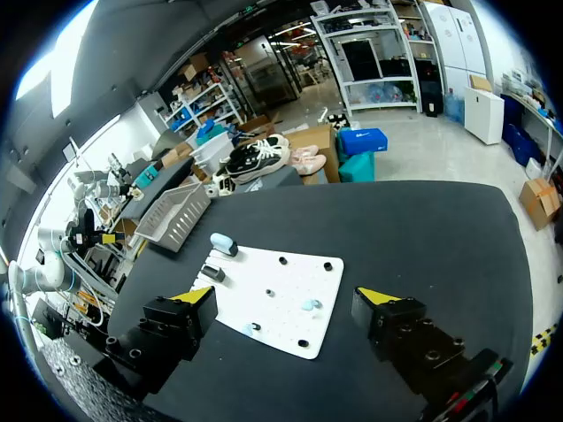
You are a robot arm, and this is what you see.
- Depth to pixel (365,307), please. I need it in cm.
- 8.2 cm
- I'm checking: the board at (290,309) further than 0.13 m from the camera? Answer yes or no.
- yes
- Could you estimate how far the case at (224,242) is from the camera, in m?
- 0.344 m
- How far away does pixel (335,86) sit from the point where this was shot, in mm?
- 3897 mm
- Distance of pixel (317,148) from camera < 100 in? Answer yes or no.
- yes
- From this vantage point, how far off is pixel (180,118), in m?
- 3.773 m
